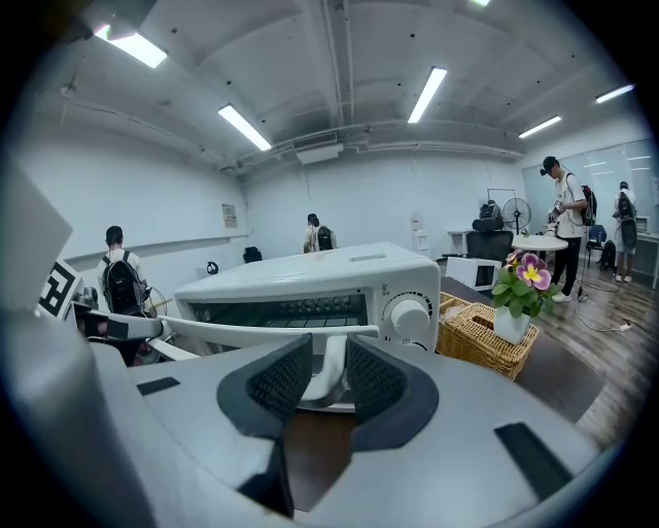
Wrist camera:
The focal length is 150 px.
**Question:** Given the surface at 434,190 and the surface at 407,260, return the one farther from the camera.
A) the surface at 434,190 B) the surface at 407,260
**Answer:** A

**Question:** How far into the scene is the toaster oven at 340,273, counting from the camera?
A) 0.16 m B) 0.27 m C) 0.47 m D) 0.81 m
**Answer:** A

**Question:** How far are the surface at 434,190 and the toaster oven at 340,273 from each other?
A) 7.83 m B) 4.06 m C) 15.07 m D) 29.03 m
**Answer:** B

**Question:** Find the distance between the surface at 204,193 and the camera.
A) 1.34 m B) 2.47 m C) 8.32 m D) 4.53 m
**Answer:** B

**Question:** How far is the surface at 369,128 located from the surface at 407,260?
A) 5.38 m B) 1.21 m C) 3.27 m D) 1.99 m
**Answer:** C

